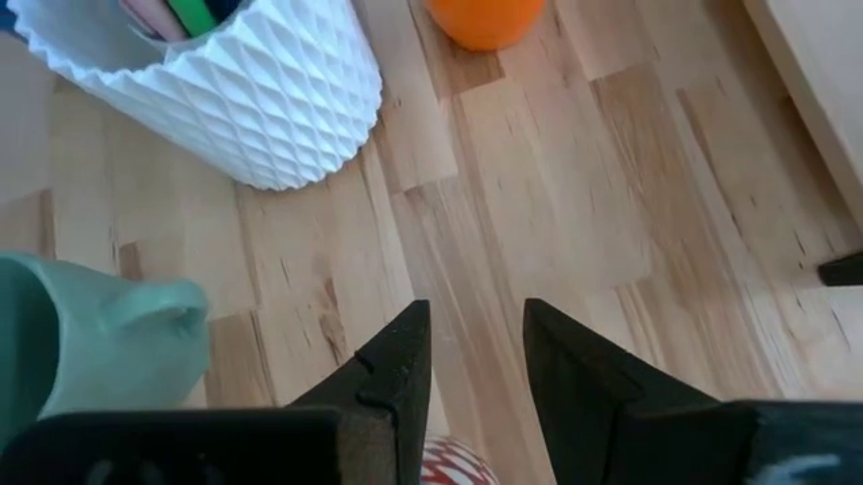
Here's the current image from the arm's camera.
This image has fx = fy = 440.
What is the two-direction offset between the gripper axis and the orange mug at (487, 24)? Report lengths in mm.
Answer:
Right: 15 mm; up: 85 mm.
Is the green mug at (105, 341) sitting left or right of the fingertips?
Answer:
Left.
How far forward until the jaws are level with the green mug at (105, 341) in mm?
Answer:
55 mm.
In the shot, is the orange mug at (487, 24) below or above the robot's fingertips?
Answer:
Above.
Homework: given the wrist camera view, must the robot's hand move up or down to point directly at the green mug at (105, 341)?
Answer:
Down.
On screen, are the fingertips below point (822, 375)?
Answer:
No.
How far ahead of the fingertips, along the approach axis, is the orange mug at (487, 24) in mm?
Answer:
170 mm.
